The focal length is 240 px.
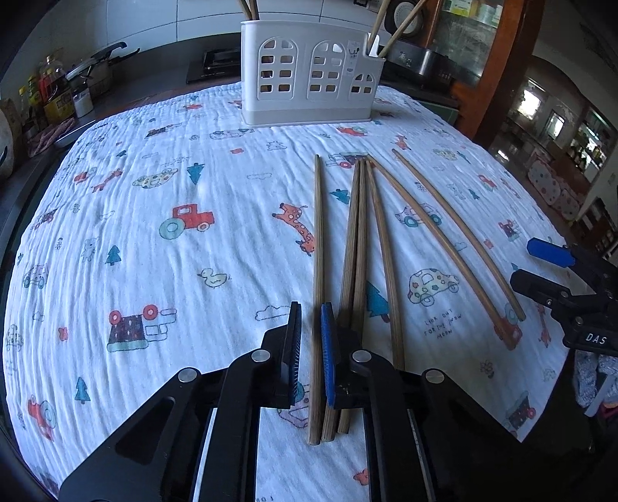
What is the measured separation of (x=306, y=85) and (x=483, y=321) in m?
0.31

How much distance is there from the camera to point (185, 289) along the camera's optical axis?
0.439 feet

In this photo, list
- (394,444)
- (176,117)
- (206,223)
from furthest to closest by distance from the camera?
(176,117)
(206,223)
(394,444)

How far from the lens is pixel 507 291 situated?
0.16 m

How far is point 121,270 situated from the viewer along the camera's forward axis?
0.432ft

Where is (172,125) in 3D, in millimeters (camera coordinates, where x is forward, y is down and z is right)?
(268, -181, -202)

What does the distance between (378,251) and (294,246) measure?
6.1cm

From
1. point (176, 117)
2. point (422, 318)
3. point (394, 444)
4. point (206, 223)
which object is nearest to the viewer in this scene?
point (394, 444)

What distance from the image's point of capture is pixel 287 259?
0.16 metres

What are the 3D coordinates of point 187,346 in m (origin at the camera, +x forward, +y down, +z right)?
(0.113, 0.055, -0.070)

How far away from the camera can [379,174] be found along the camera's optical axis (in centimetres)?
22.8

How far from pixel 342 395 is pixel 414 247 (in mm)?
140

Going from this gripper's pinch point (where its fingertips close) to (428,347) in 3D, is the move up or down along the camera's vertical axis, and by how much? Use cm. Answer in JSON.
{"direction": "down", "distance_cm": 2.7}

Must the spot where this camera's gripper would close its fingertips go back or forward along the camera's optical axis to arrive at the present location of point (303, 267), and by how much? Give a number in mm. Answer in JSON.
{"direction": "forward", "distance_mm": 24}

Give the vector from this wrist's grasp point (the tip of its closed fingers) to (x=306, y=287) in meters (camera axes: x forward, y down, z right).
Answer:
(0.016, -0.012, -0.003)

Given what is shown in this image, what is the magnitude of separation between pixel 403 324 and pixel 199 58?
1174 millimetres

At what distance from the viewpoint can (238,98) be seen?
337 mm

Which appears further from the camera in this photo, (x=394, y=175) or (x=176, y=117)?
(x=176, y=117)

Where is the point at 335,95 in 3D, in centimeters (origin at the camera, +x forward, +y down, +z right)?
(26.5, -20.3, 3.0)

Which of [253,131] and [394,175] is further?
[253,131]

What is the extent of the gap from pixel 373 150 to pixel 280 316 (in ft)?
0.71

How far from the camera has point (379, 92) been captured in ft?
1.50

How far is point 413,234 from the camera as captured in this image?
0.18 meters

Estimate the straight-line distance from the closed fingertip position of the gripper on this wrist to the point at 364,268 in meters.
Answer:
0.05

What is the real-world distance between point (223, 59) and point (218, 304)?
2.743 feet

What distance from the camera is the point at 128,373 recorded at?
0.09m
